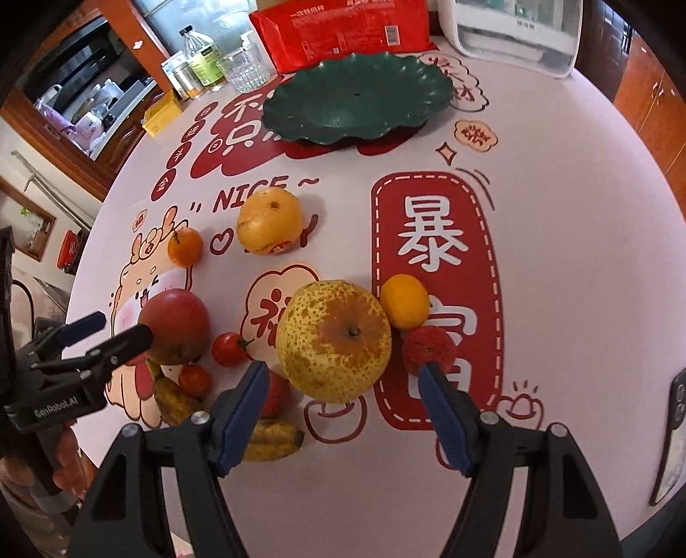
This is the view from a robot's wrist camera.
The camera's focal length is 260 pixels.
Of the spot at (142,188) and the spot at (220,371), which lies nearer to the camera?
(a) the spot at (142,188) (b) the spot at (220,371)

b

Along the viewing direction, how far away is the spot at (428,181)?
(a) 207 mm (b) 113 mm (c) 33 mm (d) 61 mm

a

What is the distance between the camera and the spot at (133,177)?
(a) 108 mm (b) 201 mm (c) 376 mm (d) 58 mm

c

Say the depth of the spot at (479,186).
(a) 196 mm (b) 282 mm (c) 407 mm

a

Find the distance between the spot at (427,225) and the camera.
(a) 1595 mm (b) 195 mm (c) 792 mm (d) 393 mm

b

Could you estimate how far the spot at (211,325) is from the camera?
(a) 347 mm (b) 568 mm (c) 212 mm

c

